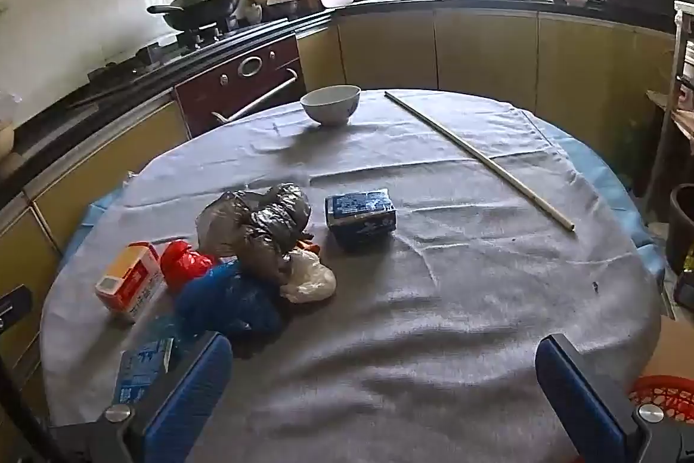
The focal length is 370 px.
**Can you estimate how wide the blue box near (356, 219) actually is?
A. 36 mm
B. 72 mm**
B

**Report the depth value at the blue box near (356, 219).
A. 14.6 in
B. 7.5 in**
A

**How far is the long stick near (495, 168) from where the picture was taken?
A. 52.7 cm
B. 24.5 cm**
A

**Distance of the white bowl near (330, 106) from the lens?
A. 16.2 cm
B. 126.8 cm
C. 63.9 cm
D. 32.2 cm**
C

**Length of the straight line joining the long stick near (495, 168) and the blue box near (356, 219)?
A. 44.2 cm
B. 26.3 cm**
B

